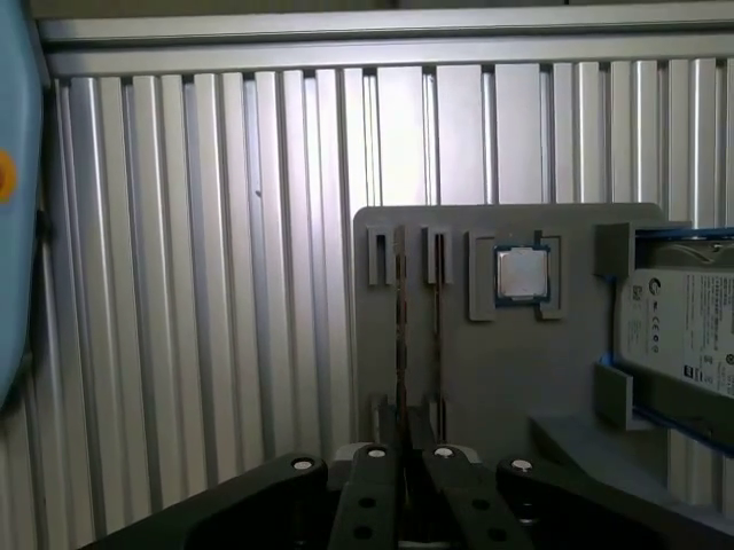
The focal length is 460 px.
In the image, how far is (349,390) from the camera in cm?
30.8

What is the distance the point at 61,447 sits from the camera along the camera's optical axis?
305 mm

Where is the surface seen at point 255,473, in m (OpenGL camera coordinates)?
(-0.025, -0.043, -0.099)

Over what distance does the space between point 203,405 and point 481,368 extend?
0.189 m

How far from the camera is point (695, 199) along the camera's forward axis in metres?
0.304

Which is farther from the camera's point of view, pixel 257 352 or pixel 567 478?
pixel 257 352

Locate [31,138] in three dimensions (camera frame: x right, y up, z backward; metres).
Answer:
(-0.194, 0.082, -0.258)

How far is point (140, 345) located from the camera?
30.2 cm

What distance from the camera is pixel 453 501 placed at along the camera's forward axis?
87mm

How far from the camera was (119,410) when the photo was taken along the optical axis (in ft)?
1.004

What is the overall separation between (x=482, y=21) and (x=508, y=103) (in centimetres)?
5.6

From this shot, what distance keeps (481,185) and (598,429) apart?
7.26 inches

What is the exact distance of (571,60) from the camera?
29.8 cm

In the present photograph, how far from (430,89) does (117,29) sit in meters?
0.206

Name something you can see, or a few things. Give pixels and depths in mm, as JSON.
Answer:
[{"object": "grey parts tray", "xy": [482, 378], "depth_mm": 304}]

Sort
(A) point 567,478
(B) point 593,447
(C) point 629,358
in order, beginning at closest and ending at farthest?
(A) point 567,478 → (B) point 593,447 → (C) point 629,358

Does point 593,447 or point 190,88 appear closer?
point 593,447

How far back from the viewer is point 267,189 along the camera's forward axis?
0.298 meters
